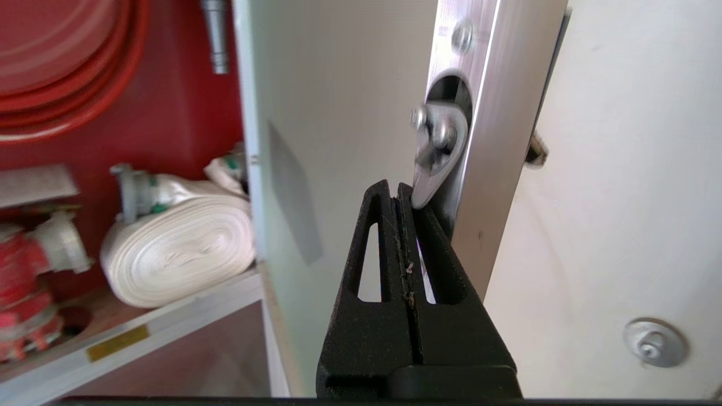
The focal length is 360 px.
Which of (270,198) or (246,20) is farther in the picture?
(270,198)

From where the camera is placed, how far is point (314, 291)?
573 mm

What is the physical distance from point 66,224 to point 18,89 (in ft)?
0.75

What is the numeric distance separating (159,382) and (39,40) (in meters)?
0.64

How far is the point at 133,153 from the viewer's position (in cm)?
70.1

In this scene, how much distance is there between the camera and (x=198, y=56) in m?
0.72

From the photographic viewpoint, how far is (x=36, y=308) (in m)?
0.59

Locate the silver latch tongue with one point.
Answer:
(434, 152)

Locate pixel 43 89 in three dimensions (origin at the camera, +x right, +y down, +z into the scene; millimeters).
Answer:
(-412, -144, 469)

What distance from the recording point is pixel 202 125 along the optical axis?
2.528ft

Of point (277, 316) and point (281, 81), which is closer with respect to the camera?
point (281, 81)

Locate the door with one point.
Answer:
[479, 186]

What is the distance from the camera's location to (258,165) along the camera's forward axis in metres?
0.71

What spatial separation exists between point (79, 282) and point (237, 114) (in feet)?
1.52

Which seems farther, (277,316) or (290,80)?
(277,316)

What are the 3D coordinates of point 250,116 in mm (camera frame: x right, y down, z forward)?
(-208, -157, 678)

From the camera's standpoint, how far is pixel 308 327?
63.1 cm

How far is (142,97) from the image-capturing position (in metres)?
0.68

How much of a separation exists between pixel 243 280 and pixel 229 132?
1.077 ft
